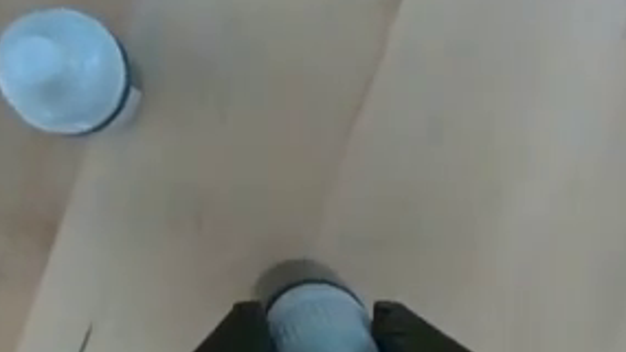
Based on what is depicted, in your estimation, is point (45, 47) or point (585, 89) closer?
point (45, 47)

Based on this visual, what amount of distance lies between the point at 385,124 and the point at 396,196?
14 millimetres

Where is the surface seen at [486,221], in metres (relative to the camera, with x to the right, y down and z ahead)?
(0.034, 0.009, 0.145)

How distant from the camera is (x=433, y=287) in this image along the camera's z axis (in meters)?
0.144

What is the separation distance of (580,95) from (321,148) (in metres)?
0.053

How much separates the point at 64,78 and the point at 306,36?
5.8 cm

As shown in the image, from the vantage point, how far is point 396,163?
0.464ft

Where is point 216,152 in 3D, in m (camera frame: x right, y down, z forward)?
(-0.019, -0.004, 0.136)

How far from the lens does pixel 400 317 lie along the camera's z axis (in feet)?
0.334

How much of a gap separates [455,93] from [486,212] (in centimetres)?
2.4

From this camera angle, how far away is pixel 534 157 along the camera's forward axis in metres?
0.146

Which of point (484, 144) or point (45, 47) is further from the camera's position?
point (484, 144)

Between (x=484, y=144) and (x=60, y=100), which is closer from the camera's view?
(x=60, y=100)

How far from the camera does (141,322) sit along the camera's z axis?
13.6 cm

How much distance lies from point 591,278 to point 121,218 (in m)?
0.095

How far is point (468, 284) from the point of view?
0.145 metres

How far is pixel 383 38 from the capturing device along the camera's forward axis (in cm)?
14.0

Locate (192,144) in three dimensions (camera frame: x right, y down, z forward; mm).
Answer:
(-23, -6, 135)

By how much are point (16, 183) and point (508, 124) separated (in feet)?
0.313

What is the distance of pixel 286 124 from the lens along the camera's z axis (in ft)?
0.452

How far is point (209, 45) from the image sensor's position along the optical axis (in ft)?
0.443
